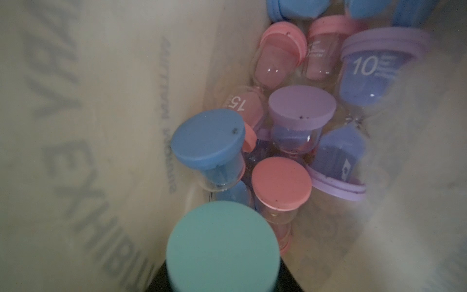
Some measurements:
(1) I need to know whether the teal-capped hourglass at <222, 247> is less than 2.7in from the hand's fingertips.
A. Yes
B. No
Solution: A. Yes
